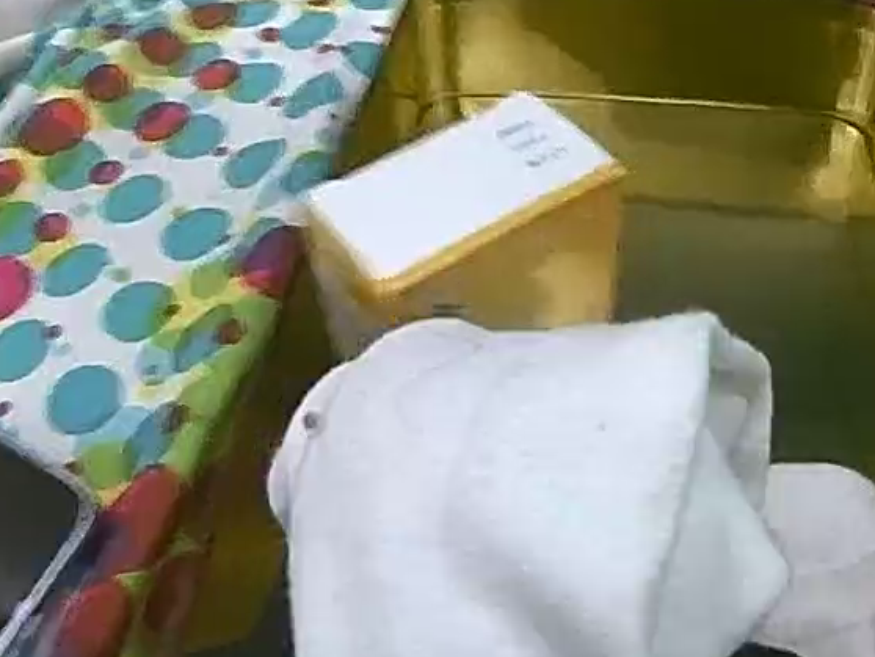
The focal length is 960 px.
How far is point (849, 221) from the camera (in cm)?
28.5
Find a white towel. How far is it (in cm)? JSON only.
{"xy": [529, 543], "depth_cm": 8.8}
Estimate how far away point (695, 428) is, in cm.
9.5
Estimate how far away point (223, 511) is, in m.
0.175
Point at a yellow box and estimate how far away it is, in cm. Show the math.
Position in the image: (494, 218)
Edges: (308, 239), (619, 199)
Size in pixels = √((619 - 308)² + (239 - 199)²) = 314 px
True size ≈ 5.7 cm
Distance = focal length · true size / size in pixels = 960 · 5.7 / 314 = 17.4 cm
